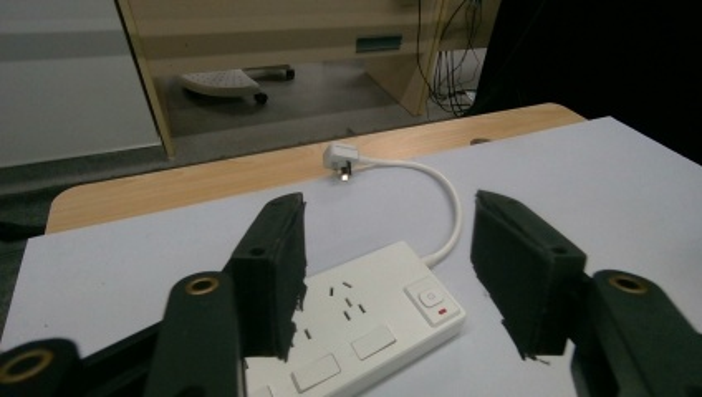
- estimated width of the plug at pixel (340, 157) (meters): 0.034
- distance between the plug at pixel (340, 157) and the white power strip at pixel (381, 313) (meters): 0.193
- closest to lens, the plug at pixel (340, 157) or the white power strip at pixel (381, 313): white power strip
